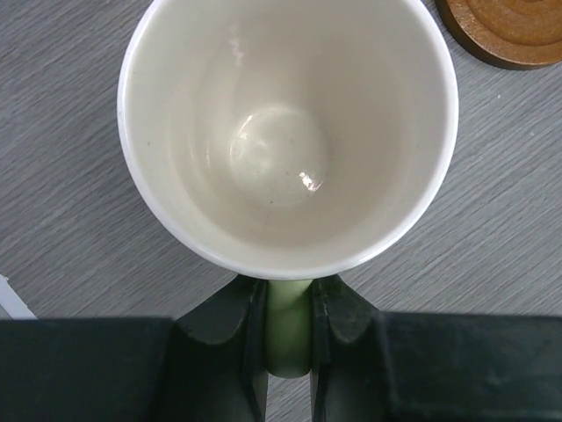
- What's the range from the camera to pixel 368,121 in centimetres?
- 12.2 cm.
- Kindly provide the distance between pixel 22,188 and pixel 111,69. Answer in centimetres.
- 8.5 cm.
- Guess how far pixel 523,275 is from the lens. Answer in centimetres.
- 22.6 cm.
